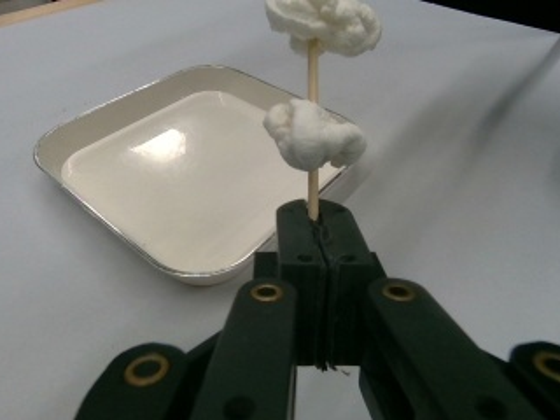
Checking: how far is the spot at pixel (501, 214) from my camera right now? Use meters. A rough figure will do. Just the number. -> 0.22
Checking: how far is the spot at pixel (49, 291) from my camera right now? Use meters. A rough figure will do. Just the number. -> 0.17
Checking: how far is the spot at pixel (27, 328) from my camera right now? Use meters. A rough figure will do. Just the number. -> 0.15
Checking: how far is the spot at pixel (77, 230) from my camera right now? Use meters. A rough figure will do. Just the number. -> 0.19
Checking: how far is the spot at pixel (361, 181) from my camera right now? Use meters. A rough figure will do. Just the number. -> 0.23
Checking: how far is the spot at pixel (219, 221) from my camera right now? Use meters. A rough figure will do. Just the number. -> 0.20
